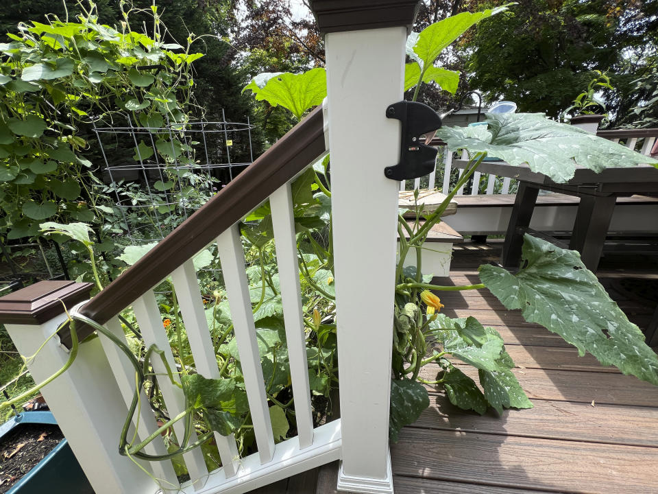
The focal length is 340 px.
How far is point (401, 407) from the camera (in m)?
1.163
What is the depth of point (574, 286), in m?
0.945
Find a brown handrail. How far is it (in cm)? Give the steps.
Position in the image: (210, 219)
Opposite edges: (62, 343), (323, 125)
Size in pixels = sqrt((323 - 62)^2 + (343 - 125)^2) = 340 px
Real size: about 84.2 cm
Depth = focal length * real size / size in pixels = 340 * 84.2 / 340 = 84.2 cm
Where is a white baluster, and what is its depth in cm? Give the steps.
Position in the image: (292, 308)
Opposite edges: (282, 186), (306, 446)
Size in pixels = sqrt((306 - 282)^2 + (446 - 186)^2) = 261 px
Real size: about 71.6 cm
Depth = focal length * real size / size in pixels = 340 * 71.6 / 261 = 93.3 cm
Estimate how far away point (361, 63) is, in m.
0.672
